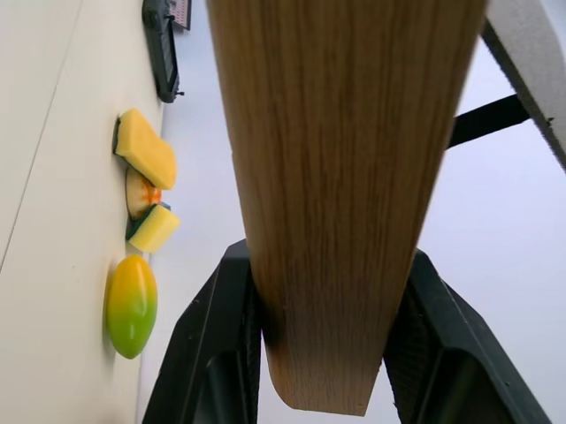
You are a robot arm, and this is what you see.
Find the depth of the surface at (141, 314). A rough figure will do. Around 36 cm.
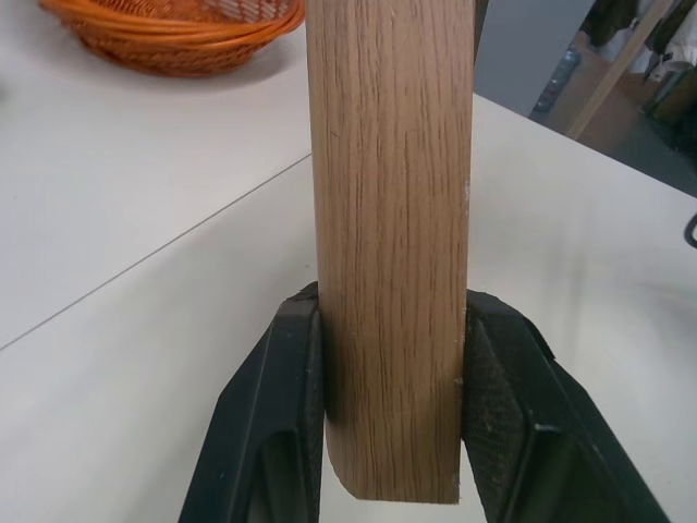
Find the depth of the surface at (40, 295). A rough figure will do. Around 23 cm.
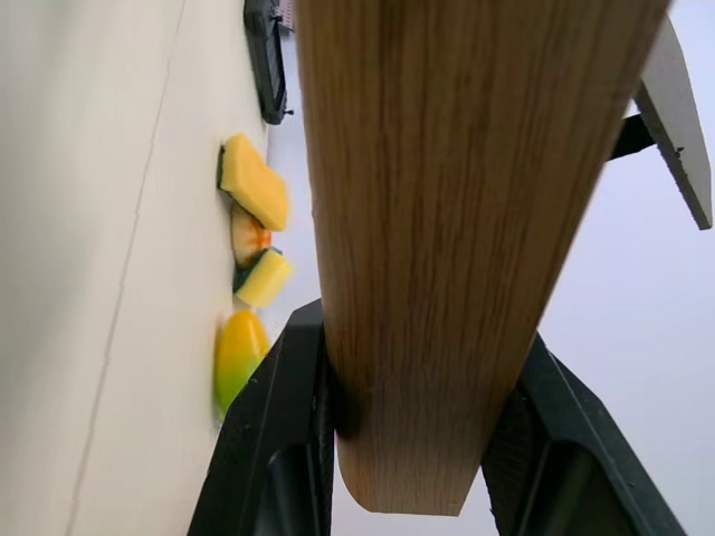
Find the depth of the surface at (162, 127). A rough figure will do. Around 30 cm.
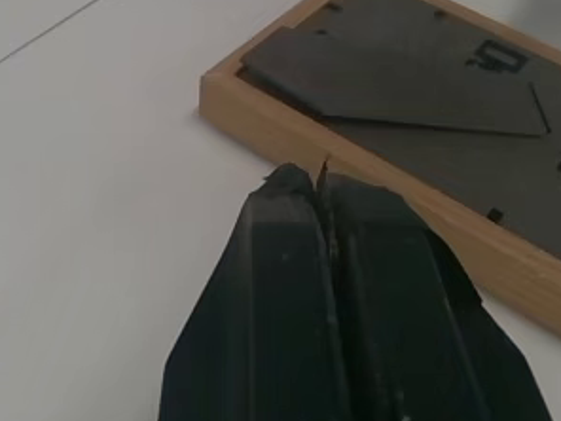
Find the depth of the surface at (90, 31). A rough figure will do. Around 32 cm.
